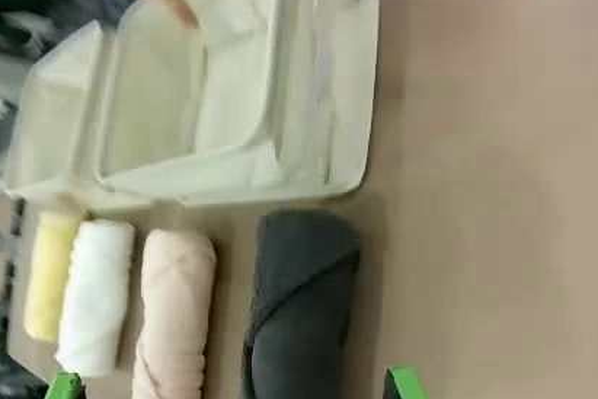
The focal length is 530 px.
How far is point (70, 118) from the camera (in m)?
0.853
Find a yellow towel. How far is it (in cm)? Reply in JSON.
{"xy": [57, 230], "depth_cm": 80.8}
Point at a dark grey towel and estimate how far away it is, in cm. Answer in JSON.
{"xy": [309, 249], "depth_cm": 39.4}
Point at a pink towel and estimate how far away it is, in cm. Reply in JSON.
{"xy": [179, 259], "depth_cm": 53.5}
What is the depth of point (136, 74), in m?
0.599
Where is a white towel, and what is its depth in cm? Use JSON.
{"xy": [99, 274], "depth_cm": 67.0}
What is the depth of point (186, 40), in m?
0.622
